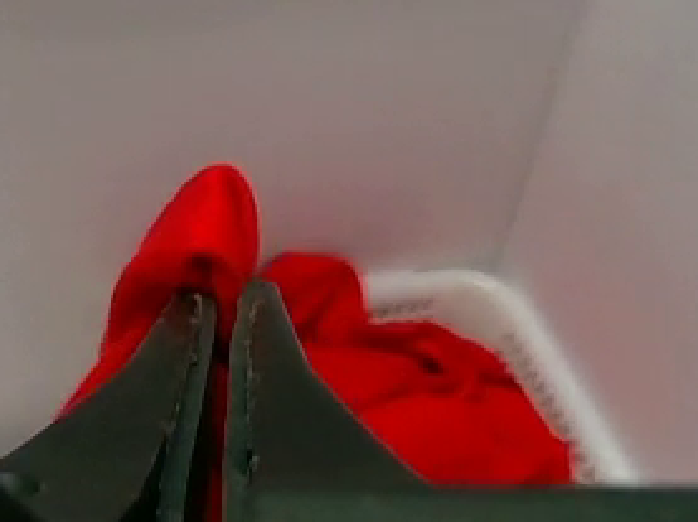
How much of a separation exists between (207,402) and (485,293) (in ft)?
1.880

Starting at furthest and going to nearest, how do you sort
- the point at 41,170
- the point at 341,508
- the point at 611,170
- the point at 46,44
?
the point at 611,170, the point at 41,170, the point at 46,44, the point at 341,508

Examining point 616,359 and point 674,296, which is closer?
point 674,296

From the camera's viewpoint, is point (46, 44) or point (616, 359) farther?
point (616, 359)

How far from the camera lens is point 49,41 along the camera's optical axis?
437 millimetres

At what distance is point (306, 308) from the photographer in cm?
59.5

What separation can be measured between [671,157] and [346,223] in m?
0.194

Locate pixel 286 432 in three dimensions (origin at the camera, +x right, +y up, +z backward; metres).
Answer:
(-0.006, -0.015, -0.090)

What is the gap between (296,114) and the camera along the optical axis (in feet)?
1.712

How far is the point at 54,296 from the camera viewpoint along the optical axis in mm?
558

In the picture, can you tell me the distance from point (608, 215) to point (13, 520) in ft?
1.781

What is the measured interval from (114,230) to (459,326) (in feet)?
0.769

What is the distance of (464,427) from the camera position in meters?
0.589

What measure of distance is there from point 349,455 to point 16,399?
57.2cm

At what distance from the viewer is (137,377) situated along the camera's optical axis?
10.3 centimetres

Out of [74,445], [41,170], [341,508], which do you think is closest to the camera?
[341,508]

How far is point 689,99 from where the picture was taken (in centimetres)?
47.9

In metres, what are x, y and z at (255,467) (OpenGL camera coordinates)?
(-0.008, -0.017, -0.081)

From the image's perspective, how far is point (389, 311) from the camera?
63.2 centimetres

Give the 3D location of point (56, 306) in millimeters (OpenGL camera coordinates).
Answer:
(-170, -26, -564)

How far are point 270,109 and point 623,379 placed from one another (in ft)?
0.825

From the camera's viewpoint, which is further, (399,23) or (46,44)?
(399,23)

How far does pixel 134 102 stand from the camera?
1.572 ft
